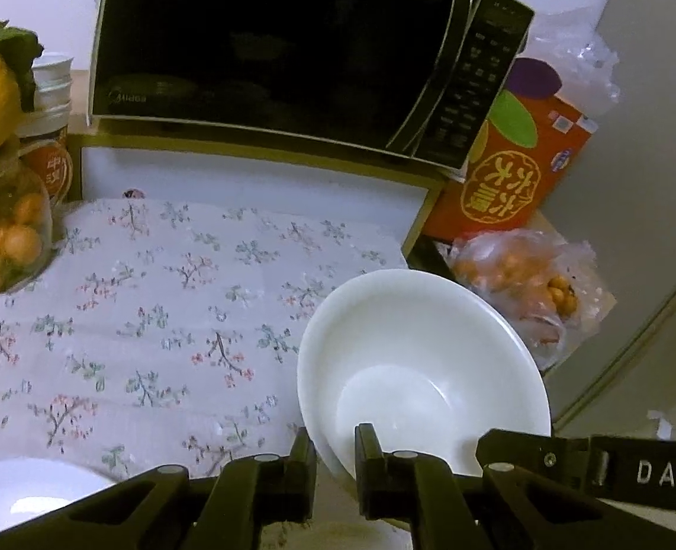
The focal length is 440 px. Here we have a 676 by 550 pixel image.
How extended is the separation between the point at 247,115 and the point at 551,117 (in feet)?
1.727

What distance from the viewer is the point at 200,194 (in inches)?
21.32

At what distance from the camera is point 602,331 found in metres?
0.738

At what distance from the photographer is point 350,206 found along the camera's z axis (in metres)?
0.614

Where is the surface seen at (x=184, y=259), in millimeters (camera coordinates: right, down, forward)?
(-162, -19, 447)

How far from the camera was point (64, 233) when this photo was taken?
40.9 centimetres

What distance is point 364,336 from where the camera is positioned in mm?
192

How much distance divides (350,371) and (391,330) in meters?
0.027

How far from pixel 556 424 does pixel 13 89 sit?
40.63 inches

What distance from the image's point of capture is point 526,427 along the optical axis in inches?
7.04

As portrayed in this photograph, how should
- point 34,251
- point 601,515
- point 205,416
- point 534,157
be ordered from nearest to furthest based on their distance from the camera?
point 601,515 < point 205,416 < point 34,251 < point 534,157

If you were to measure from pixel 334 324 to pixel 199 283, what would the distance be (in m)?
0.286

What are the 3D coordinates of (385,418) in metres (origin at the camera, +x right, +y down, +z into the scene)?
(0.021, 0.063, 0.187)

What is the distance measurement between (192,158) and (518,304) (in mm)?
527

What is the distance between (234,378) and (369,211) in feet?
1.159

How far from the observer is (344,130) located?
0.482m

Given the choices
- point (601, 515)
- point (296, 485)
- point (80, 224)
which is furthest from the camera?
point (80, 224)

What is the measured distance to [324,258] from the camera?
0.527 meters

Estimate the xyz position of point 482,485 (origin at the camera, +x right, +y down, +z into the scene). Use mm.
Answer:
(33, 46, 86)

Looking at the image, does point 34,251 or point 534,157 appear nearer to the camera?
point 34,251

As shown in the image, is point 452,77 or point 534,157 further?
point 534,157

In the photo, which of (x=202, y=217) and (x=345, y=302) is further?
(x=202, y=217)

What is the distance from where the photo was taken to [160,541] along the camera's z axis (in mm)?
64
